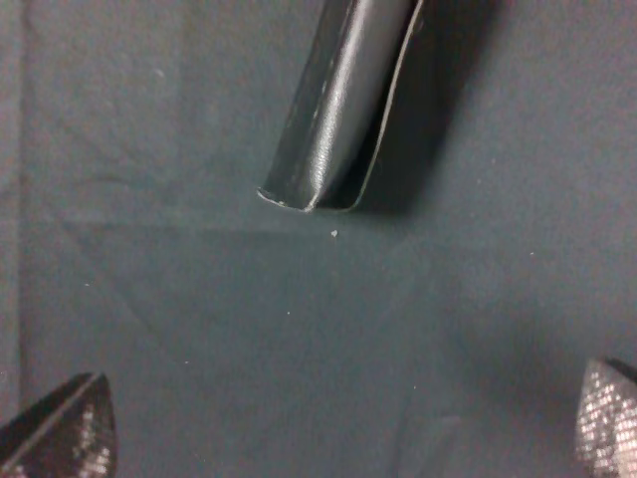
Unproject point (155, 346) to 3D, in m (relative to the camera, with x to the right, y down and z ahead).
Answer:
(-0.086, 0.055, 0.317)

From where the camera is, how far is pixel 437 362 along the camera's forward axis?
1.011ft

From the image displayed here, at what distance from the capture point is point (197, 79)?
30.1 centimetres

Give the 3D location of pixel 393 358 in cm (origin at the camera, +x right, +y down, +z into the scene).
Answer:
(3.7, 6.0, 30.9)

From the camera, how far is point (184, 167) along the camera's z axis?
0.31 meters

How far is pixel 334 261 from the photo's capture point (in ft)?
1.00

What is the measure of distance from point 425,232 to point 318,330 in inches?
2.90

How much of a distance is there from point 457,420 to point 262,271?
0.13m

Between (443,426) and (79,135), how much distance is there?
237 mm

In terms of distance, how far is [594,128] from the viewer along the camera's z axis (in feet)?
0.95

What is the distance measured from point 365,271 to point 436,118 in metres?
0.08

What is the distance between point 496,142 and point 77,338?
0.23 metres

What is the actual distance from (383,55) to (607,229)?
0.15 meters

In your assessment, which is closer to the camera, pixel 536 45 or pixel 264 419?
pixel 536 45

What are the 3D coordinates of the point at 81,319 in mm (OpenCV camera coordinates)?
(-125, 41, 319)

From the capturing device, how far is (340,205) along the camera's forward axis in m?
0.29

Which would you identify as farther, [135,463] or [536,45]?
[135,463]

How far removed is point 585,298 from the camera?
29.9 cm

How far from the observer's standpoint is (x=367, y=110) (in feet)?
0.77

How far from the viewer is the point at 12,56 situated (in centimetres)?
30.7
